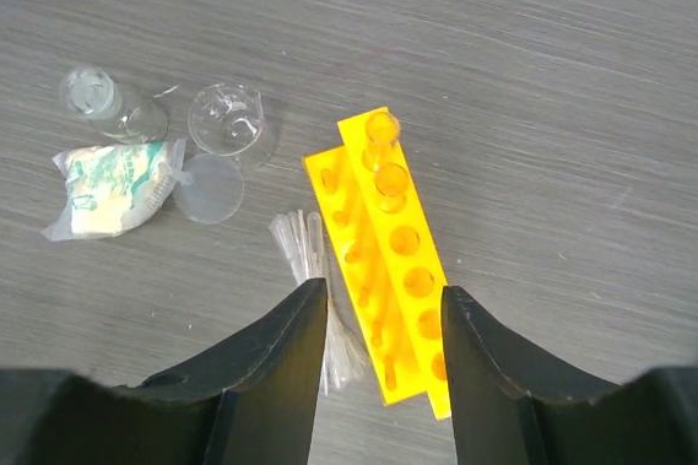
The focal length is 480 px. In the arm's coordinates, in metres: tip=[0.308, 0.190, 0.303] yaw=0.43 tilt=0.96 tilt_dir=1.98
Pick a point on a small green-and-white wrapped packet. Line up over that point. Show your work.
Small green-and-white wrapped packet: pixel (113, 189)
Going straight down, the gripper lands at: (378, 285)
Gap right in the image ~ -0.225 m
Gap up in the image ~ 0.079 m
Image right, in the arm's axes = (cos(yaw), sin(yaw)) = (cos(0.43), sin(0.43)) = (0.909, 0.417)
Image up, in the arm's axes = (-sin(yaw), cos(yaw)) = (-0.417, 0.909)
Move = gap right * image right + gap up * image up = -0.225 * (0.909, 0.417) + 0.079 * (-0.417, 0.909) = (-0.237, -0.022) m
Goal = tip + move = (0.308, 0.190) + (-0.237, -0.022) = (0.071, 0.168) m
Distance to move = sqrt((-0.237)**2 + (-0.022)**2) = 0.238 m
Already lined up (within 0.02 m)? 0.238 >= 0.02, so no
